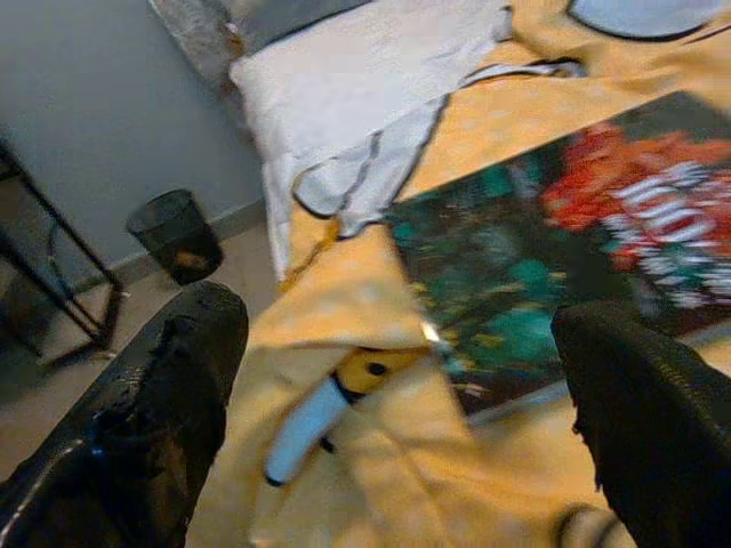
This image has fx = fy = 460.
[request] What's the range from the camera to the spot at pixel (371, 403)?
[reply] Its depth is about 26.4 cm.
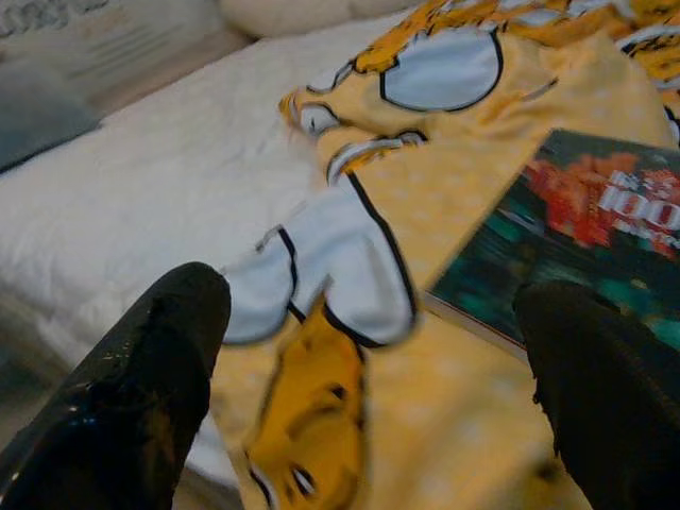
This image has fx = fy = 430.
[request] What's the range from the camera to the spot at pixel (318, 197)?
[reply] Its depth is about 34.8 cm.
